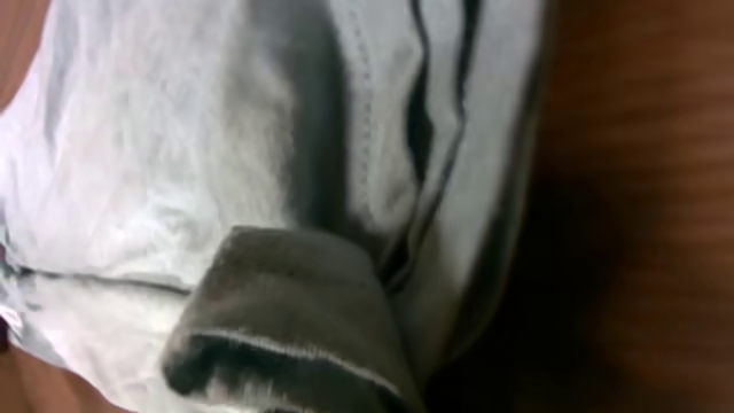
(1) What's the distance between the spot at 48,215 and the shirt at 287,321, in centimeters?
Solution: approx 24.8 cm
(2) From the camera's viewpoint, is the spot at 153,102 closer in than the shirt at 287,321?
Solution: no
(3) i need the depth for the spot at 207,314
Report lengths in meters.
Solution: Looks like 0.071 m.
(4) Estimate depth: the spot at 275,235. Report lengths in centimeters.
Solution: Around 8.7 cm.
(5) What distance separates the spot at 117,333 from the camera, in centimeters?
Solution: Estimated at 21.4 cm.
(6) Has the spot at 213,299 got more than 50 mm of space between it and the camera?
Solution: yes
